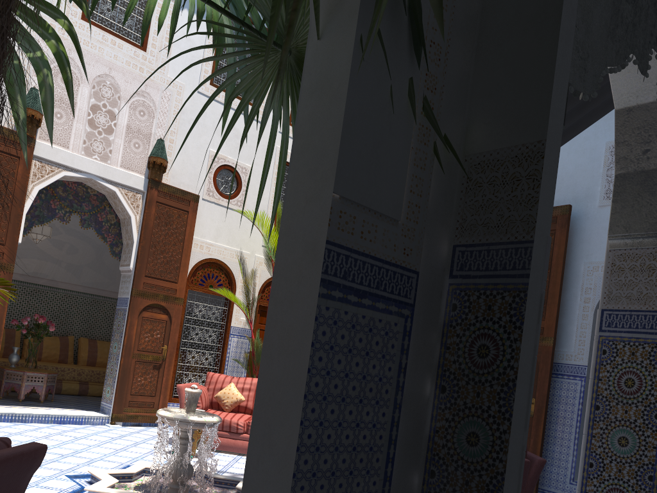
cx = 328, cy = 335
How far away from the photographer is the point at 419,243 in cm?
148

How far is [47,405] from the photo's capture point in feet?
19.1

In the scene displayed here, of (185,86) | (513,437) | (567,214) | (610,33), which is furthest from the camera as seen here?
(185,86)

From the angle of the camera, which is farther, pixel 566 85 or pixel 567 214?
pixel 567 214

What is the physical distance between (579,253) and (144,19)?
12.5ft

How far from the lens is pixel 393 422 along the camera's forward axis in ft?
4.75

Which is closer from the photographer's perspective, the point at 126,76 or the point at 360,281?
the point at 360,281

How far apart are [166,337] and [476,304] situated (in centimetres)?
492

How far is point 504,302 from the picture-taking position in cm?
144

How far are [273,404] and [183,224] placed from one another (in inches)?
207

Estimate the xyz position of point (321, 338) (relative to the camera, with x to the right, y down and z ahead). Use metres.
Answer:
(-0.02, 0.01, 1.26)

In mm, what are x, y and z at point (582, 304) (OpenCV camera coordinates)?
(2106, -255, 4665)

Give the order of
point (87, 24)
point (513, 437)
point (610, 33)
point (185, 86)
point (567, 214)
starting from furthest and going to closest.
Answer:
point (185, 86)
point (87, 24)
point (567, 214)
point (610, 33)
point (513, 437)

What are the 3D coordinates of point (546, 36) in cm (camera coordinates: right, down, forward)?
(57, -77, 146)

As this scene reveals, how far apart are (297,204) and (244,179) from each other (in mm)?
5713

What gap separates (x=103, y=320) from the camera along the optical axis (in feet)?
25.7

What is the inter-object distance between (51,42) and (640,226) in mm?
2279

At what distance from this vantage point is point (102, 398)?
19.1 ft

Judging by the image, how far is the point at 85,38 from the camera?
526cm

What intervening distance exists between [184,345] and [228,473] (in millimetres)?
4787

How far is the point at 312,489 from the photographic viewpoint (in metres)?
1.27

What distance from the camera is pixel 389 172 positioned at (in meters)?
1.37

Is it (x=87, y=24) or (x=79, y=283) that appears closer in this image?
(x=87, y=24)
